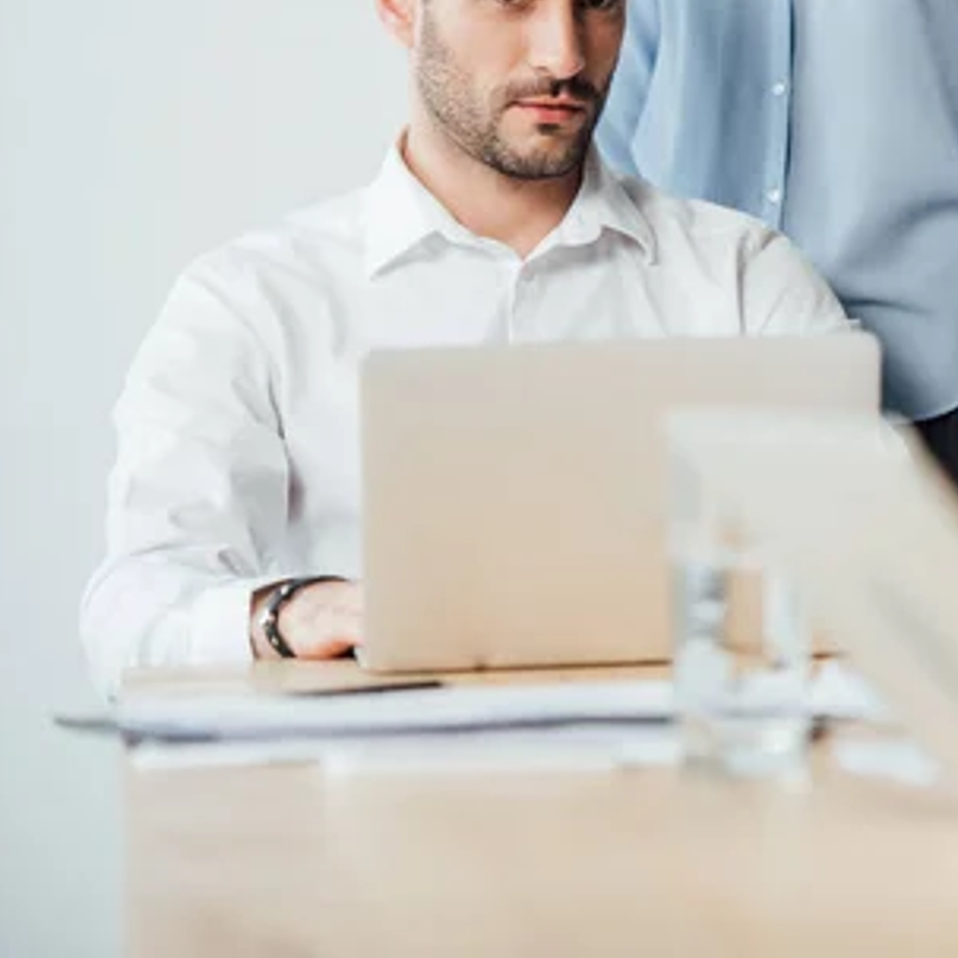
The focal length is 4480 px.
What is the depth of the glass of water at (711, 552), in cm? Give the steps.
Opposite edges: (690, 457), (694, 764)
True span ≈ 15.9 cm
Span in the image = √((694 - 690)² + (764 - 457)²) = 307 px
Depth = focal length × true span / span in the image = 4480 × 15.9 / 307 = 232.0 cm
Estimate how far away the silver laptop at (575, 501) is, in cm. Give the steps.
Opposite edges: (362, 433), (878, 410)
True span ≈ 30.1 cm
Span in the image = √((878 - 362)² + (433 - 410)²) = 517 px
Depth = focal length × true span / span in the image = 4480 × 30.1 / 517 = 260.8 cm
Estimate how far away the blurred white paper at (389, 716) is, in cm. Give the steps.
Opposite edges: (106, 723), (675, 702)
True span ≈ 31.0 cm
Span in the image = √((675 - 106)² + (723 - 702)²) = 569 px
Depth = focal length × true span / span in the image = 4480 × 31.0 / 569 = 244.1 cm
